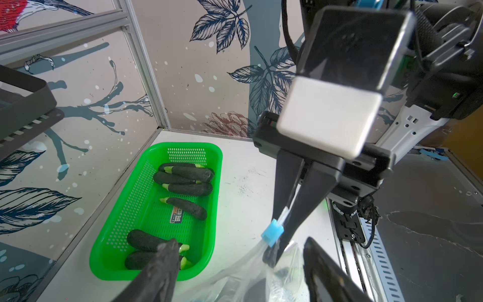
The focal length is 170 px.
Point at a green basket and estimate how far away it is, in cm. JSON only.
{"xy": [139, 212], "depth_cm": 49.8}
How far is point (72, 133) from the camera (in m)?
0.470
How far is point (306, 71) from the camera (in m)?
0.064
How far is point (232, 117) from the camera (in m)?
0.762
